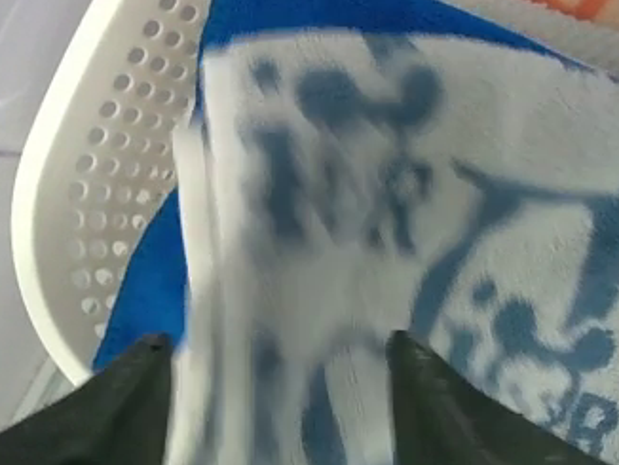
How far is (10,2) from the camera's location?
0.276m

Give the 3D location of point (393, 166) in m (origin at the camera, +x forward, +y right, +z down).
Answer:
(0.190, 0.021, -0.017)

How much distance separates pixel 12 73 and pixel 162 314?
0.410ft

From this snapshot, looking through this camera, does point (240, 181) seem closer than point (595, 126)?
Yes

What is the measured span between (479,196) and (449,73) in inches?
1.31

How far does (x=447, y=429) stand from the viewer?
0.095m

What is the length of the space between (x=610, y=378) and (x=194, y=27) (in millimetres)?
189

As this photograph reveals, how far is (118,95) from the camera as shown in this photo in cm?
27.3

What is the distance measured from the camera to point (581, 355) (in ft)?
0.677

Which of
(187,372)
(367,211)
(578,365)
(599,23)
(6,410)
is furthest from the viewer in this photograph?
(6,410)

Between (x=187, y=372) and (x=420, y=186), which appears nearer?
(x=187, y=372)

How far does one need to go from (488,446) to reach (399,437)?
0.047 meters

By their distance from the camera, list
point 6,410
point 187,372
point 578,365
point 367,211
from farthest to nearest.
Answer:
point 6,410 → point 578,365 → point 367,211 → point 187,372

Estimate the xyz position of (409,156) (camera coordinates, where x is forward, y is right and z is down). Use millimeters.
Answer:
(192, 25, -19)

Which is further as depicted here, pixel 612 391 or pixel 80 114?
pixel 80 114

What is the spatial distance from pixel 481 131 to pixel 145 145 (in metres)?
0.142

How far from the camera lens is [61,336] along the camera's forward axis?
0.270m

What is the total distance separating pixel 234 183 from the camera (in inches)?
6.60

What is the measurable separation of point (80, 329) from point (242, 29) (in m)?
0.133

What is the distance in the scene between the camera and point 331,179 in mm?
181

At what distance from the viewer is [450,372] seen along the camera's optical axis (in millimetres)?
121

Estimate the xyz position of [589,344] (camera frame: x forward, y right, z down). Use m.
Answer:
(0.206, 0.077, 0.031)

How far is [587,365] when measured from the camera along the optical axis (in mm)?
207
